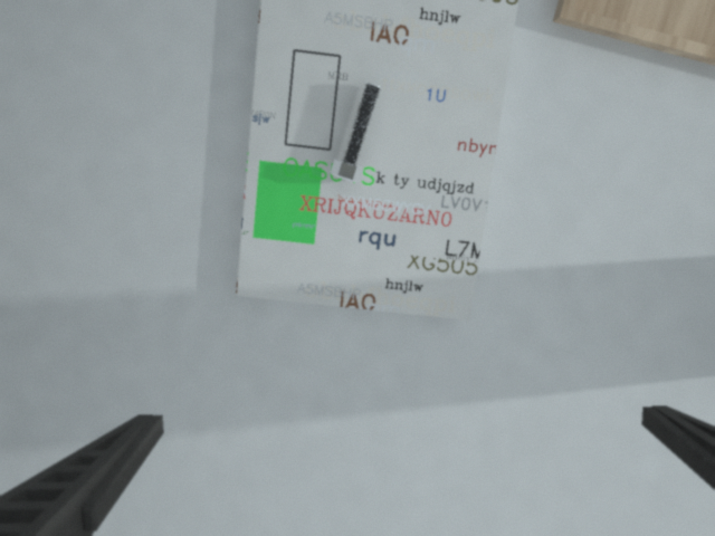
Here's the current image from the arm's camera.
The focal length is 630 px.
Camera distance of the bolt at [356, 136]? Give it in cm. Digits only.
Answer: 36.1
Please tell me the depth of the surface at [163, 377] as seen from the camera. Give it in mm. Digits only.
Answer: 406
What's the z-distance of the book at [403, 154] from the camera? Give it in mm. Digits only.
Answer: 375
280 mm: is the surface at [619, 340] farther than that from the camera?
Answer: Yes
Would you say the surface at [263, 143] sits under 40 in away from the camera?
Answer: Yes
